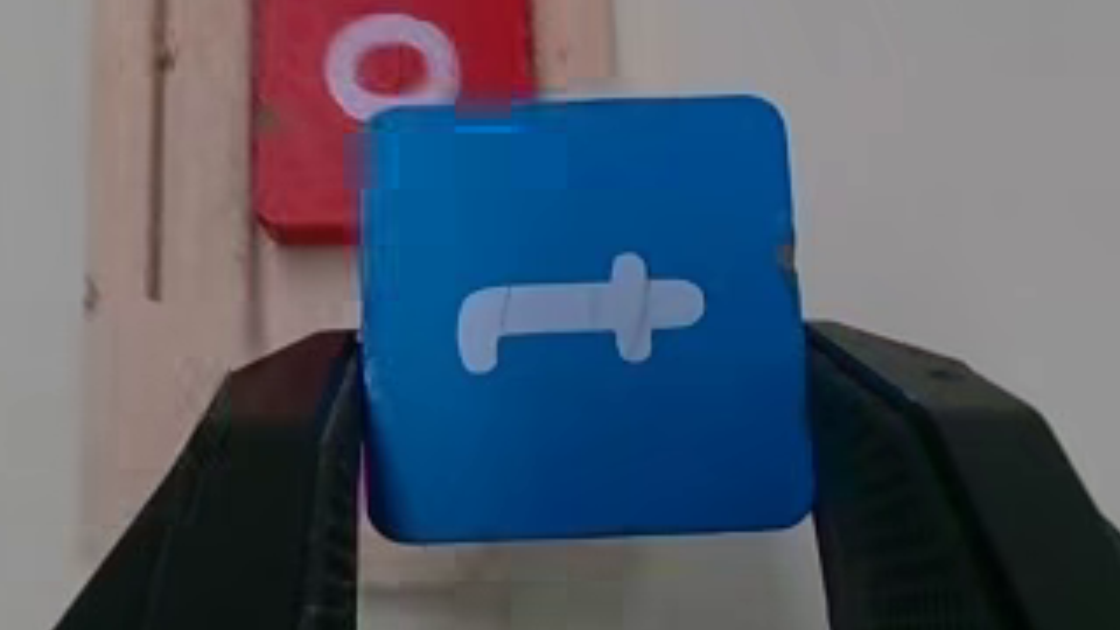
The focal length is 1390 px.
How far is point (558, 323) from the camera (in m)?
0.10
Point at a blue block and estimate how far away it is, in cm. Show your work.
Position in the image: (582, 316)
Edge pixels: (574, 101), (592, 535)
Size in the image = sqrt((592 - 574)**2 + (535 - 101)**2) = 434 px
Actual size ~ 3.0 cm
Depth = focal length * actual size / size in the image = 1390 * 3.0 / 434 = 9.6 cm
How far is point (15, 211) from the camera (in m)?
0.16
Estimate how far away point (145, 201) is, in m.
0.15
